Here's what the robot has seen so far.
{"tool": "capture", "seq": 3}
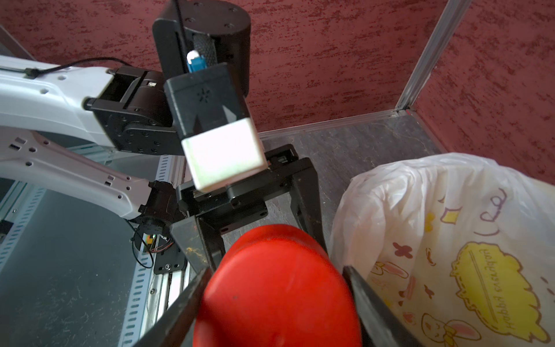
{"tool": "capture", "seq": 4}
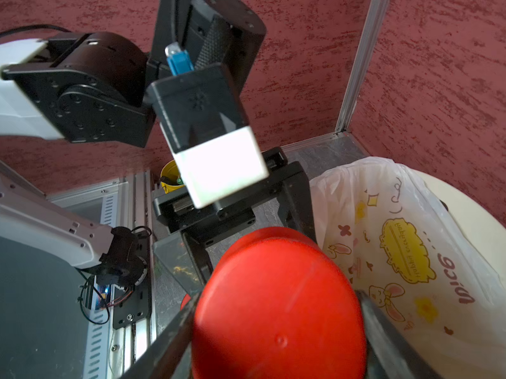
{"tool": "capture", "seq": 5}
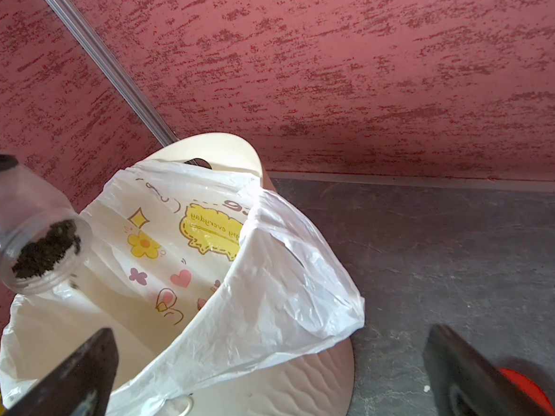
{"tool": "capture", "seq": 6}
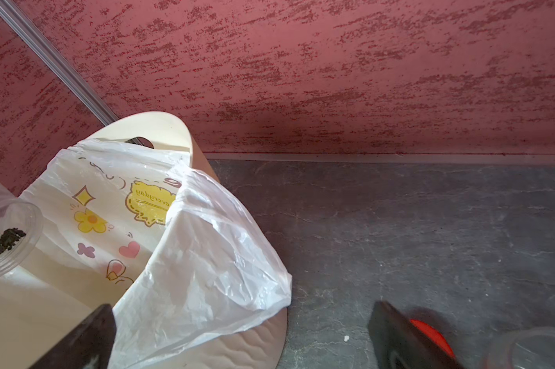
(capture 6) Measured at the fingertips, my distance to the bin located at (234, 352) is 193 mm.
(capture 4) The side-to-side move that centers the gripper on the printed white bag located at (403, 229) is 197 mm to the right.
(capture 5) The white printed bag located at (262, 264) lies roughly 112 mm from the fingertips.
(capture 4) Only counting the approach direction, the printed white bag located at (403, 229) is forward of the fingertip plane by 207 mm.
